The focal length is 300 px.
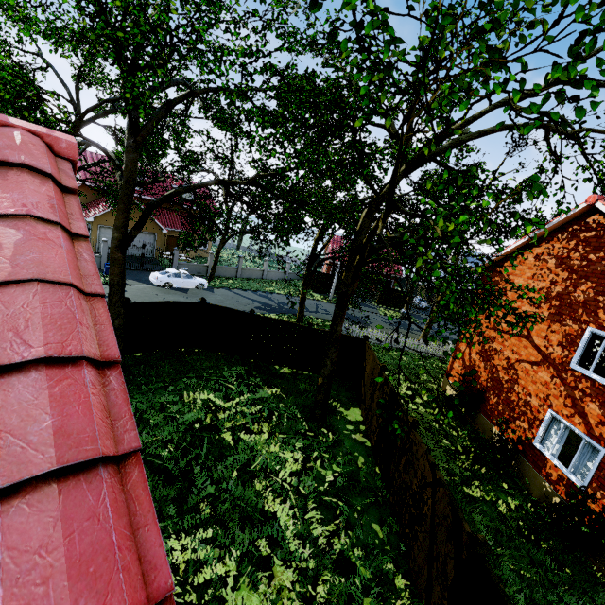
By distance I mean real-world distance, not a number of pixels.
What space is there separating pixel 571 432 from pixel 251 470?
47.9 feet

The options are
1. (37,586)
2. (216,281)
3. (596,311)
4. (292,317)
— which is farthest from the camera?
(216,281)

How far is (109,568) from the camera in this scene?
0.92m

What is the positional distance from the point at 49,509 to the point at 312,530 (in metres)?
7.83

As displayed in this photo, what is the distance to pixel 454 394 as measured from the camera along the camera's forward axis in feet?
51.8

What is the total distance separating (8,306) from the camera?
4.09 feet

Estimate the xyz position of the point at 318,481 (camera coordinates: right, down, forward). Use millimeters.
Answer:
(454, 5209, 8797)

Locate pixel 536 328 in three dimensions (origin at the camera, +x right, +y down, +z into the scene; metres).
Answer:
(8.95, 0.99, 11.57)

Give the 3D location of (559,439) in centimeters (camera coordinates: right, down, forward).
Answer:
(838, 446, 988)

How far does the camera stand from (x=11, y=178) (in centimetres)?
176

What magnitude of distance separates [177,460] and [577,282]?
14049 mm

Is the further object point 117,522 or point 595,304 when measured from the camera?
point 595,304

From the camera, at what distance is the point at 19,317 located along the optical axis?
4.05 ft

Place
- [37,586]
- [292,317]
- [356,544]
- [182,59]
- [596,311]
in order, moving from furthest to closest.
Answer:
[292,317], [596,311], [182,59], [356,544], [37,586]

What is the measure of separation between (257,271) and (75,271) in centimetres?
3536

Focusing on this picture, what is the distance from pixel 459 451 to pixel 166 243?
116 feet

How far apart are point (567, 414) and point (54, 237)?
1322 cm

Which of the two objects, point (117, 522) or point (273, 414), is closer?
point (117, 522)

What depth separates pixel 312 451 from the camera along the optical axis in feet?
32.9

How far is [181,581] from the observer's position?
227 inches

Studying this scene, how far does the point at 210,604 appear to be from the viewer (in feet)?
17.7

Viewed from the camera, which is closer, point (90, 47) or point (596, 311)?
point (596, 311)

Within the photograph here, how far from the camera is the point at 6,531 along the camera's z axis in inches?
34.2
